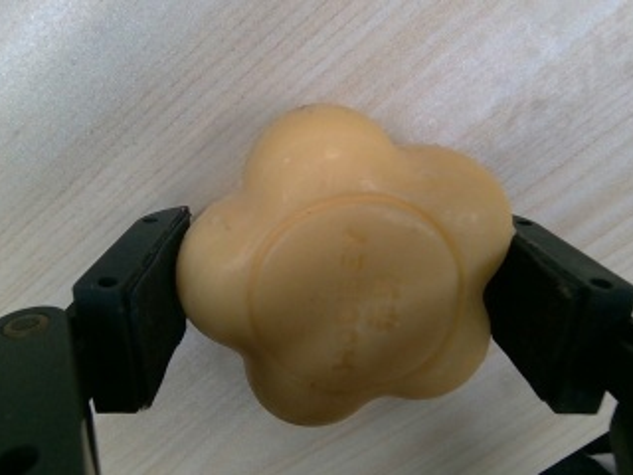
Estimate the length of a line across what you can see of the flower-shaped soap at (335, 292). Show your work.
Physical size ≈ 5.4 cm
Opposite edges: (285, 418), (395, 146)
Size in pixels = √((395 - 285)² + (418 - 146)²) = 293 px
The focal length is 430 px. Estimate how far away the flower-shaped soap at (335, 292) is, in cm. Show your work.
Distance = focal length × physical size / size in pixels = 430 × 5.4 / 293 = 7.9 cm
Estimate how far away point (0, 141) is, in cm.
10.0
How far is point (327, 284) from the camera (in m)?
0.074
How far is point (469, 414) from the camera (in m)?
0.130
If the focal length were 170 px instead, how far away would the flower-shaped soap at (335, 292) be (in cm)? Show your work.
Distance = focal length × physical size / size in pixels = 170 × 5.4 / 293 = 3.1 cm
